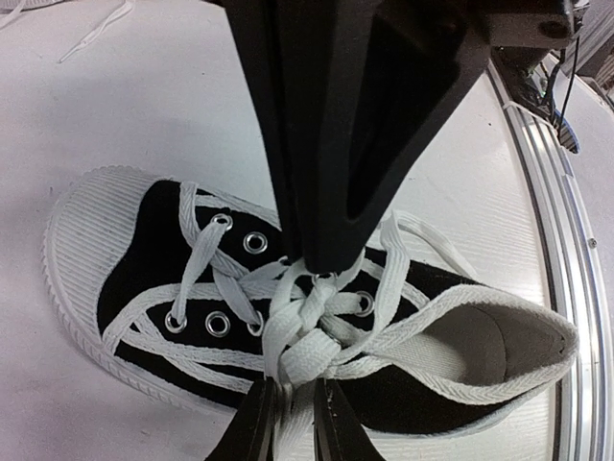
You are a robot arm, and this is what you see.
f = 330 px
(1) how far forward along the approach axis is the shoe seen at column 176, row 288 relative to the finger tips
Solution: 2.7 centimetres
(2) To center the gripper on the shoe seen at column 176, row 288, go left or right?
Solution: left
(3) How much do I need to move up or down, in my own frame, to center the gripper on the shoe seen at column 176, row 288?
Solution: up 1.9 centimetres
